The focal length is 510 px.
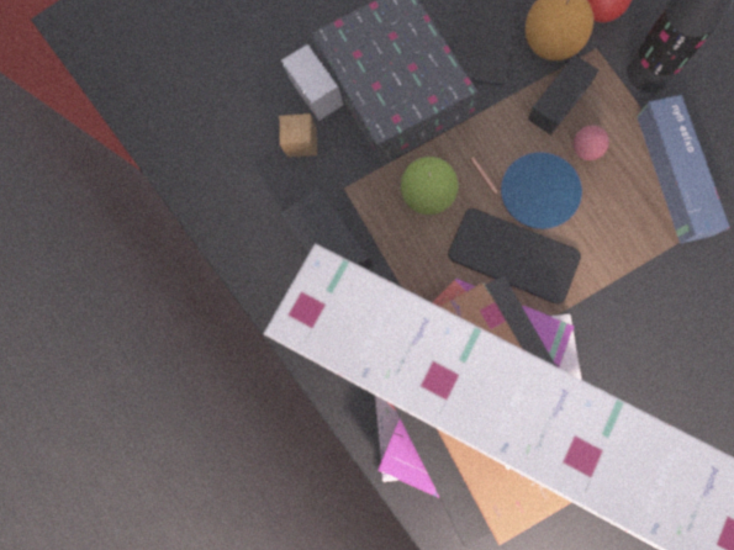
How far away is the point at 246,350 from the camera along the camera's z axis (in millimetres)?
914

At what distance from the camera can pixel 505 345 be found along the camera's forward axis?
24.4 cm

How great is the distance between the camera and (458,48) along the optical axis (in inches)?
26.67

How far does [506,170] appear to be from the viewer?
0.638m

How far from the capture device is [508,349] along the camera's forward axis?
0.244 meters

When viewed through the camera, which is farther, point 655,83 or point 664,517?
point 655,83

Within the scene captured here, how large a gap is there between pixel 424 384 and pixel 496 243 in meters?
0.406

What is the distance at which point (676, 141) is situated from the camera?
58.4cm

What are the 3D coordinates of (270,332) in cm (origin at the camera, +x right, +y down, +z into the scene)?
(-4.7, 2.9, 26.0)

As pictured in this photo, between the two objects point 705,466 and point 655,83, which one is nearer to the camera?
point 705,466

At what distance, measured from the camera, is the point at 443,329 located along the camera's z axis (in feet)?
0.819

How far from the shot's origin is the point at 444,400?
0.798ft

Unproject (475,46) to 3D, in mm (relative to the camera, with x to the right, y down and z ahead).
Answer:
(149, -311, 675)

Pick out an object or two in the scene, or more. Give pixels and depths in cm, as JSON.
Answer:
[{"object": "box", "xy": [681, 169], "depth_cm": 57.6}, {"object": "cube", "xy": [297, 135], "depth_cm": 64.7}, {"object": "phone", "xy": [515, 255], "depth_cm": 61.2}]

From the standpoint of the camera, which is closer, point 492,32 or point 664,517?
point 664,517

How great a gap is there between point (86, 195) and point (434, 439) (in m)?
0.616

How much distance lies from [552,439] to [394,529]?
2.610 feet

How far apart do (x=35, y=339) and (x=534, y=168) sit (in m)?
0.554
